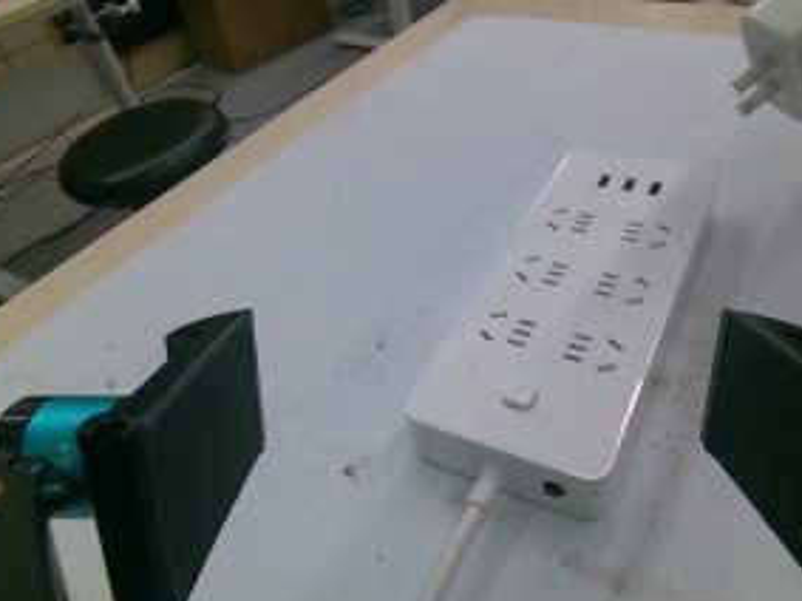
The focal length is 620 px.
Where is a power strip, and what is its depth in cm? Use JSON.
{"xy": [525, 403], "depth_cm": 24.3}
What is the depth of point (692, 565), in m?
0.22
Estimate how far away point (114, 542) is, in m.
0.07
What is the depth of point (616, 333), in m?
0.27
